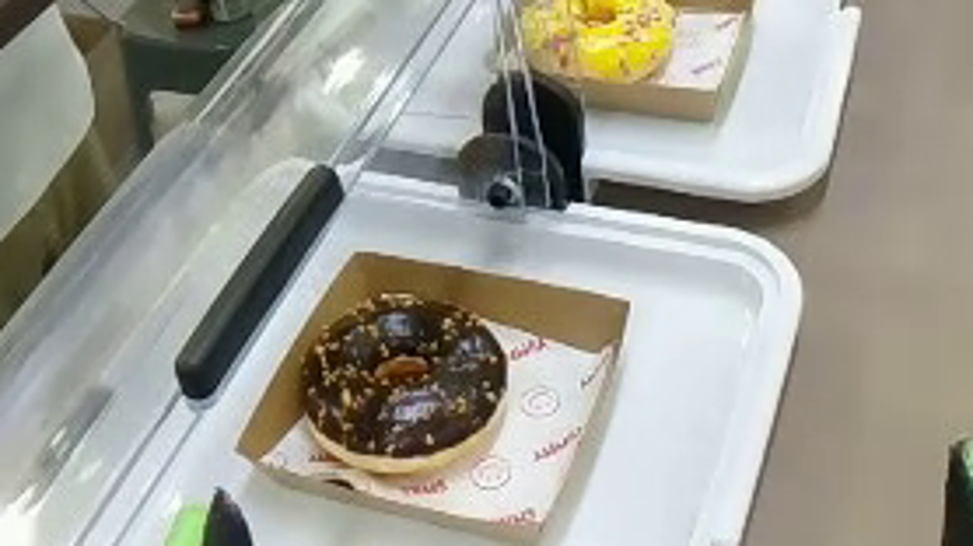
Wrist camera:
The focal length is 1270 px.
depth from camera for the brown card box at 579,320 58.8 cm
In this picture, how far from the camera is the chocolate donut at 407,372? 55.6 cm
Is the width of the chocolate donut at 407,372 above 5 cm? Yes
